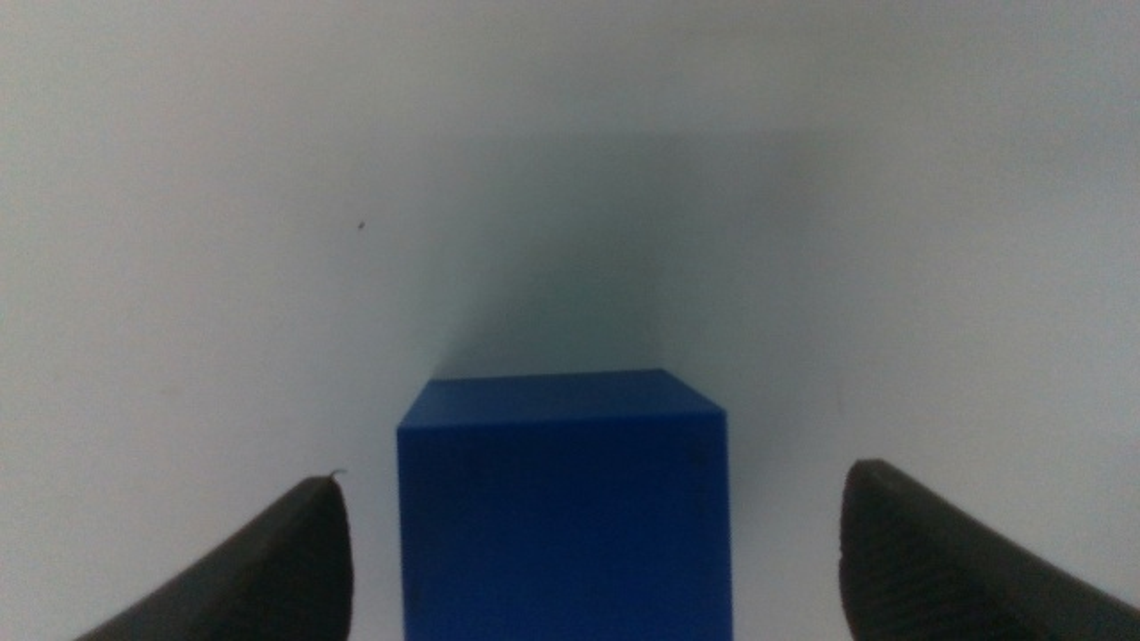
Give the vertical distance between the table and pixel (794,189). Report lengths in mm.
It's 0 millimetres up.
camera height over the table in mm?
It's 169 millimetres up.
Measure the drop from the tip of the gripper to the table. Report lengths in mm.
The tips are 53 millimetres up.
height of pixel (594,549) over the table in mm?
It's 47 millimetres up.
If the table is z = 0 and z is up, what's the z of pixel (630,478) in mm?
It's 47 millimetres up.
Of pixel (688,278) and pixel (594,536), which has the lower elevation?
It's pixel (688,278).
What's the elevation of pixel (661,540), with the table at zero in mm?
Its height is 47 millimetres.
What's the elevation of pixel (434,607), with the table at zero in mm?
It's 48 millimetres up.
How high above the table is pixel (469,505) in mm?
It's 48 millimetres up.
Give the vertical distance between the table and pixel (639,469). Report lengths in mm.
It's 47 millimetres up.
